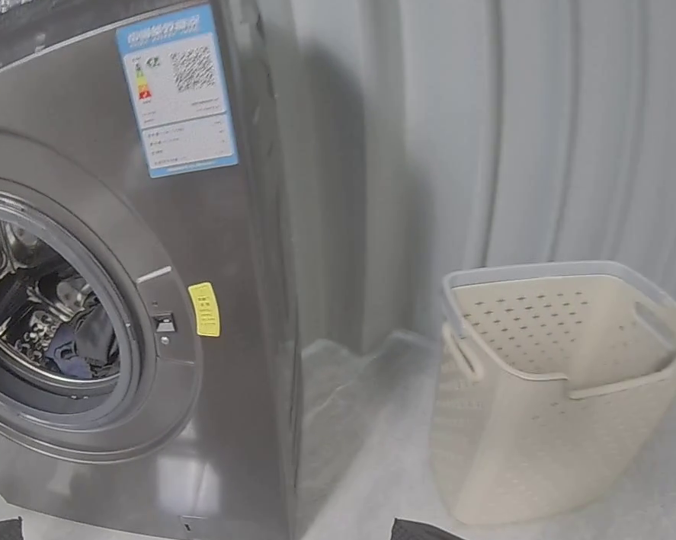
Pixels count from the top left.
Who's farther from the camera here, pixel [51, 278] or pixel [12, 79]? Reply in plain English.
Pixel [51, 278] is the farther one.
Who's farther from the camera here, pixel [448, 154] or pixel [236, 34]? Reply in plain English.
Pixel [448, 154] is the farther one.
Who's farther from the camera here, pixel [143, 161] or pixel [113, 426]? Reply in plain English.
Pixel [113, 426] is the farther one.
What is the depth value of pixel [527, 90]? Use mm. Reply in plain English.
Maybe 807 mm.
